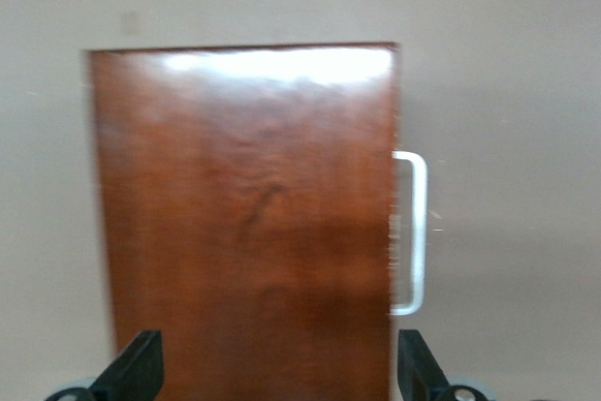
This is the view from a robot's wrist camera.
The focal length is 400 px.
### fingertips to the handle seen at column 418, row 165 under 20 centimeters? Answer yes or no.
No.

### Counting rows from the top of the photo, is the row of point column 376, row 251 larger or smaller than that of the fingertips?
Smaller.

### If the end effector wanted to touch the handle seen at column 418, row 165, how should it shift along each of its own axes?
Right: 16.1 centimeters, up: 6.4 centimeters, forward: 38.1 centimeters.

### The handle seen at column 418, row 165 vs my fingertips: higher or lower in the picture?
Higher.

